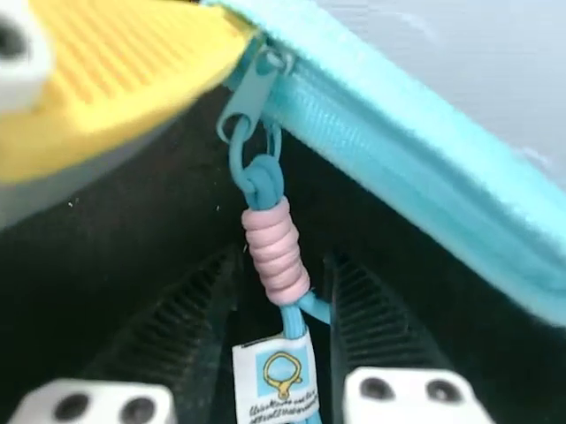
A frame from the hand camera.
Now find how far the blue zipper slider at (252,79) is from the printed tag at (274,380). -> Best guess: 3.0 in.
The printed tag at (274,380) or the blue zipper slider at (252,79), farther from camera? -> The printed tag sits farther back.
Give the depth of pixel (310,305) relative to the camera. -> Around 4.4 in.
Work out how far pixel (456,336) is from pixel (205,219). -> 3.8 in or so.
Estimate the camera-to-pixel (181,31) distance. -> Roughly 2.4 in from the viewpoint.
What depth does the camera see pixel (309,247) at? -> It's about 5.7 in away.
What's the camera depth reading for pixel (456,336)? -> About 5.4 in from the camera.
